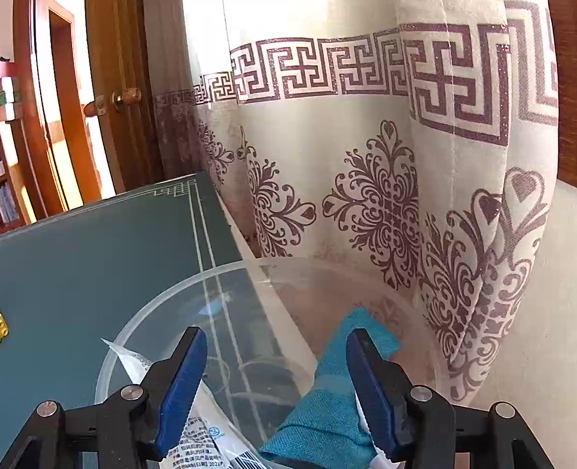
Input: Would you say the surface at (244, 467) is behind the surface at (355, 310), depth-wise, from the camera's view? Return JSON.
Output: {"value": false}
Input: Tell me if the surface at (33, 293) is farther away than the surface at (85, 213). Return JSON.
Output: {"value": false}
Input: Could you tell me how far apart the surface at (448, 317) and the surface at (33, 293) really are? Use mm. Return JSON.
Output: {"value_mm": 454}
